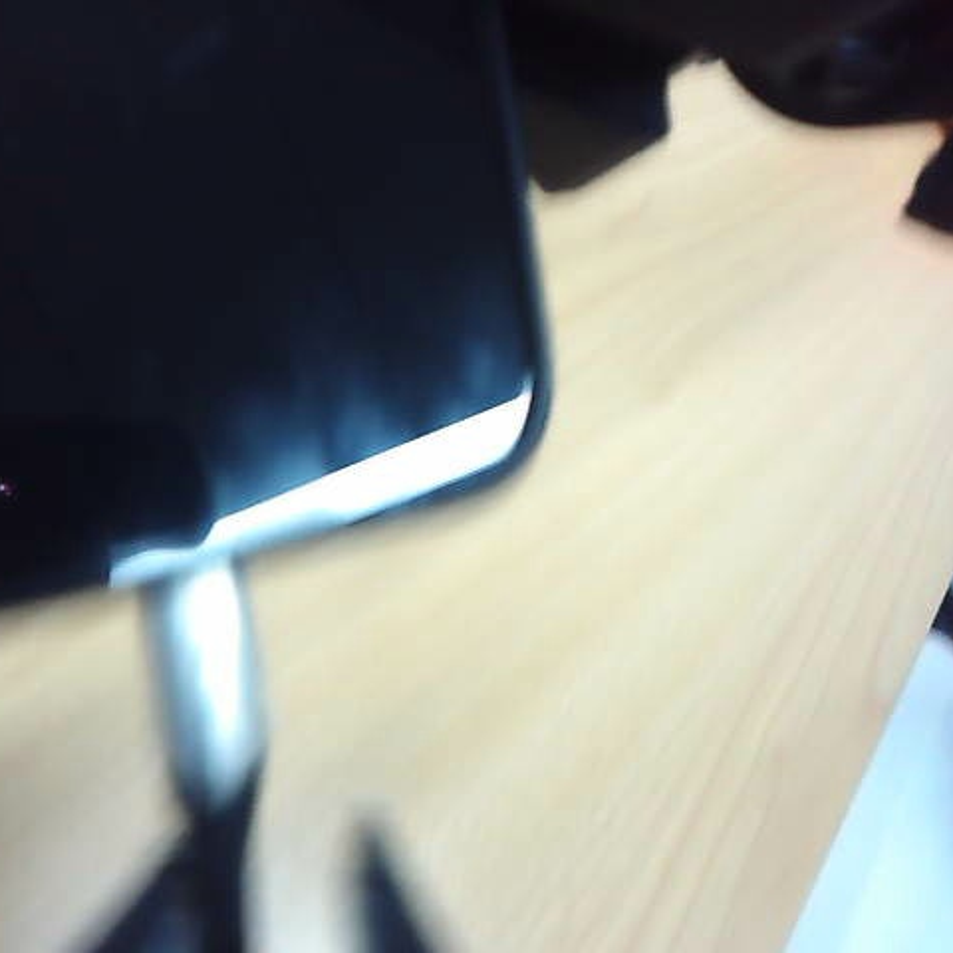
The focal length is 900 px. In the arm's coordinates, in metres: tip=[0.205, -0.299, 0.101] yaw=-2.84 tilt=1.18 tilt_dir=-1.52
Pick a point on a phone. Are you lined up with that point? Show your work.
Phone: pixel (118, 292)
Going straight down, the gripper lands at: (81, 929)
Error right in the picture ≈ -0.035 m, ignoring height (the point only appears right of the landing spot because of the viewpoint)
Error up in the picture ≈ 0.030 m
Picture right, in the arm's axes = (cos(yaw), sin(yaw)) = (cos(-2.84), sin(-2.84)) = (-0.955, -0.297)
Picture up, in the arm's axes = (-sin(yaw), cos(yaw)) = (0.297, -0.955)
Move = error right × picture right + error up × picture up = -0.035 × (-0.955, -0.297) + 0.030 × (0.297, -0.955) = (0.042, -0.018) m
New position = tip + move = (0.205, -0.299) + (0.042, -0.018) = (0.247, -0.317) m
Distance to move = √(0.042² + (-0.018)²) = 0.046 m
Lined up (within 0.02 m)? 0.046 ≥ 0.02, so no
